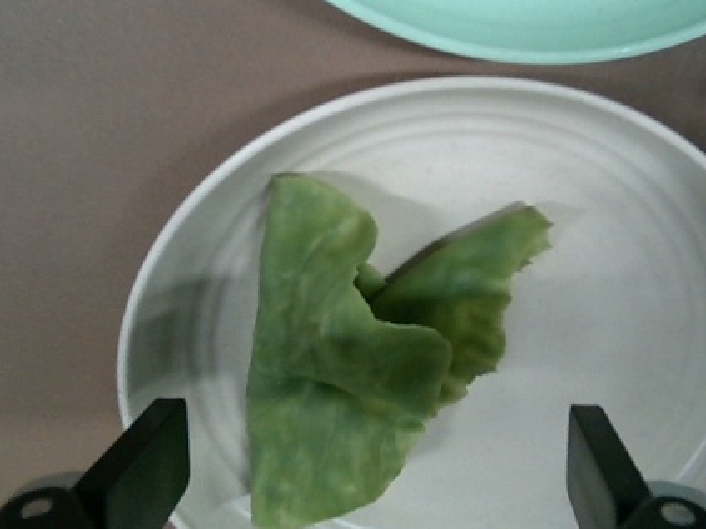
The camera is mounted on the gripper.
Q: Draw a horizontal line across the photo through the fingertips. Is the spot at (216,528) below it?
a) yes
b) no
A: a)
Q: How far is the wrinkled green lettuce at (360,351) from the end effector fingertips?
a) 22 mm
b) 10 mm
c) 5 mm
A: a)
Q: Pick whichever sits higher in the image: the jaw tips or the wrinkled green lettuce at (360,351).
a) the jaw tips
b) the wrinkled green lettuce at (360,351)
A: b)
